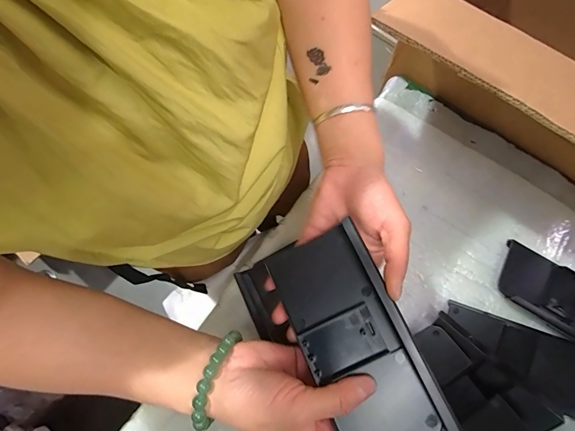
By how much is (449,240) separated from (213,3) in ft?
1.351

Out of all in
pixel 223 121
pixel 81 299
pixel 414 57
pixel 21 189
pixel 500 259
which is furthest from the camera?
pixel 414 57

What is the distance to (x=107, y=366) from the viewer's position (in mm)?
252

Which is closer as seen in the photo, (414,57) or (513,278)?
(513,278)

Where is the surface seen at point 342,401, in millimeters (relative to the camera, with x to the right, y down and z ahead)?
(37, 123, 226)

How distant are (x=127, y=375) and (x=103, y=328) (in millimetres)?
40

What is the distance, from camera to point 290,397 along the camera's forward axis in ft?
0.741

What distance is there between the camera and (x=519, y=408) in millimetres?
358

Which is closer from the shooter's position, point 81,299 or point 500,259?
point 81,299

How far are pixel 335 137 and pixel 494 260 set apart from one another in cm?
31.1

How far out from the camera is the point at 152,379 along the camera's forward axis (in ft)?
0.818

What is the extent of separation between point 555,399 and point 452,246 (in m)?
0.199

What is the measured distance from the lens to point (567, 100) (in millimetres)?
377

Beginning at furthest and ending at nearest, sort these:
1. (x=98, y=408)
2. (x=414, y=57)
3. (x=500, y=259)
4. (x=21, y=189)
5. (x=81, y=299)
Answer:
1. (x=98, y=408)
2. (x=414, y=57)
3. (x=500, y=259)
4. (x=81, y=299)
5. (x=21, y=189)

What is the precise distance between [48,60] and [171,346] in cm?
20.6

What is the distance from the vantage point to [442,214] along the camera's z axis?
46.6 centimetres

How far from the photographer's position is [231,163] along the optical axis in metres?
0.215

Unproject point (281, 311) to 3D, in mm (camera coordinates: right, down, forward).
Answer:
(-4, 79, 283)

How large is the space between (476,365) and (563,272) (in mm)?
173

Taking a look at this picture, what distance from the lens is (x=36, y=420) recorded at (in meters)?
1.042

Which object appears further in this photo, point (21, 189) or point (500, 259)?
point (500, 259)

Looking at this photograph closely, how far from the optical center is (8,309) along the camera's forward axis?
0.267 metres

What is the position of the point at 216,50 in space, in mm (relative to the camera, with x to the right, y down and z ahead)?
(-32, -75, 159)
